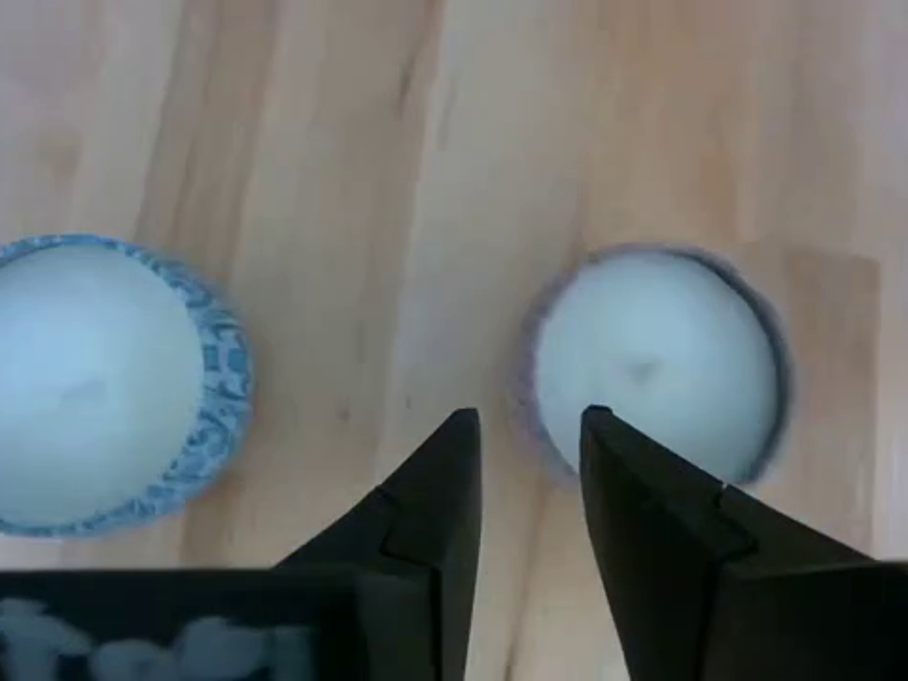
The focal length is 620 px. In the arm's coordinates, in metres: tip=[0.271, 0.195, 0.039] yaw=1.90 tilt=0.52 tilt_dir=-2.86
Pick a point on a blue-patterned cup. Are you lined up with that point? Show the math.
Blue-patterned cup: at (220, 422)
Spot straight below the gripper: (533, 443)
Offset right in the image ≈ -0.064 m
Offset up in the image ≈ 0.004 m
Image right, in the arm's axes = (cos(yaw), sin(yaw)) = (cos(1.90), sin(1.90)) = (-0.323, 0.946)
Image up, in the arm's axes = (-sin(yaw), cos(yaw)) = (-0.946, -0.323)
Move = offset right × image right + offset up × image up = -0.064 × (-0.323, 0.946) + 0.004 × (-0.946, -0.323) = (0.017, -0.062) m
Target = tip + move = (0.271, 0.195) + (0.017, -0.062) = (0.288, 0.133) m
Distance to move = √(0.017² + (-0.062)²) = 0.064 m
Lined up (within 0.02 m)? 0.064 ≥ 0.02, so no
